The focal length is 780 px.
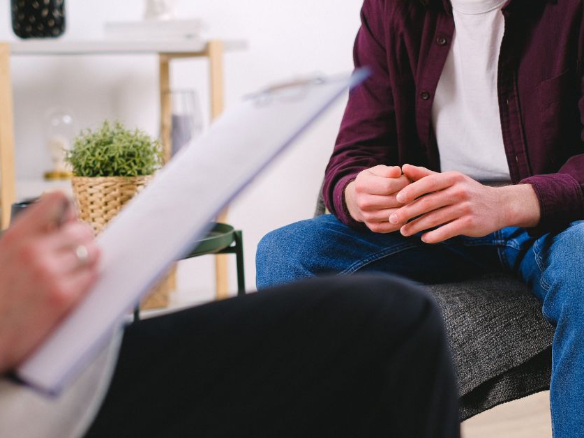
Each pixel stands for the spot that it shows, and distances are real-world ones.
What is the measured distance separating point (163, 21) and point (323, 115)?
1.89 metres

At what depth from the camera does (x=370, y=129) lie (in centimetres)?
146

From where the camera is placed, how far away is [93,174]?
1.43m

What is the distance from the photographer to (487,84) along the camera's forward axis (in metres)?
1.37

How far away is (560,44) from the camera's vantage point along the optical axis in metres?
1.28

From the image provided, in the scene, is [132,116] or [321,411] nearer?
[321,411]

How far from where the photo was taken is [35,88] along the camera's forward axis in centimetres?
240

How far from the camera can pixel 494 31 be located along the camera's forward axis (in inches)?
54.3

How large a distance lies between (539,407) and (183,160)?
1.55 meters

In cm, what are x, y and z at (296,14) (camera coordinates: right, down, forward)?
(2, -73, 280)

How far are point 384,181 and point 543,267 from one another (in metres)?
0.26

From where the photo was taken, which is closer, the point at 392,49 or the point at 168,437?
the point at 168,437

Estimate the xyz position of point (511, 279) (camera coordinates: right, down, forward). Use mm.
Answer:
(348, 96, 1251)

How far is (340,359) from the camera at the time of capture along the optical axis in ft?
1.85

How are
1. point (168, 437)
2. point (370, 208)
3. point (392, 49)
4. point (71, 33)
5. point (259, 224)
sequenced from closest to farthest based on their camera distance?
1. point (168, 437)
2. point (370, 208)
3. point (392, 49)
4. point (71, 33)
5. point (259, 224)

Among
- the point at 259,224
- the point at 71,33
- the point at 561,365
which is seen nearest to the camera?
the point at 561,365

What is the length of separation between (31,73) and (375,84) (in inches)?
53.0

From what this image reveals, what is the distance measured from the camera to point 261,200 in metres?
2.84

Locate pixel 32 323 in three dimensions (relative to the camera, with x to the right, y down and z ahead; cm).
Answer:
(-15, 6, 43)

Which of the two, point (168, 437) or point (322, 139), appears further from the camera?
point (322, 139)

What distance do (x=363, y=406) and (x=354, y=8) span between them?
253cm

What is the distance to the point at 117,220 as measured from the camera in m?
0.53

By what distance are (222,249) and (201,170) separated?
39.8 inches
